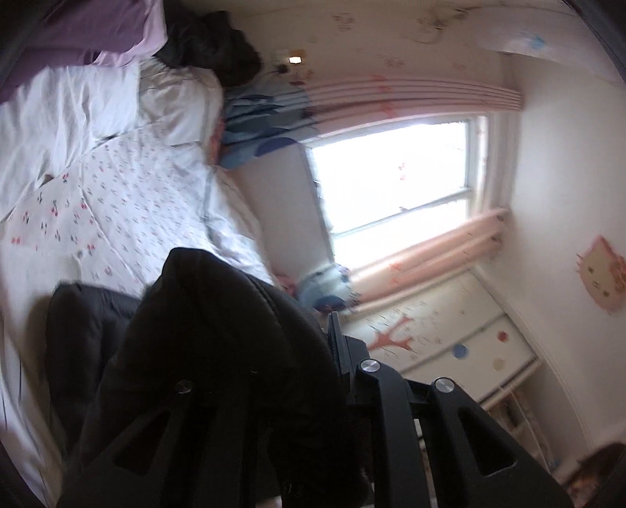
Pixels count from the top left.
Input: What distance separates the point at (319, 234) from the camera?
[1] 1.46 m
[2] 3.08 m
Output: 1
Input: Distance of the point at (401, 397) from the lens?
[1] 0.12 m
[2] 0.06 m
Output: 2
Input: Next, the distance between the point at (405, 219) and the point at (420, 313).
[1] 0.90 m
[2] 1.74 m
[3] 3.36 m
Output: 1
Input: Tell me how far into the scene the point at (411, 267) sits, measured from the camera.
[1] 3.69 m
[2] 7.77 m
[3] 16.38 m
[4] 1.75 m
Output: 4
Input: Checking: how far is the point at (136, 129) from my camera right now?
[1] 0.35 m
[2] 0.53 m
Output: 1
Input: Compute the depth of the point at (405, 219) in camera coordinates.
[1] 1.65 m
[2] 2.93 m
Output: 1
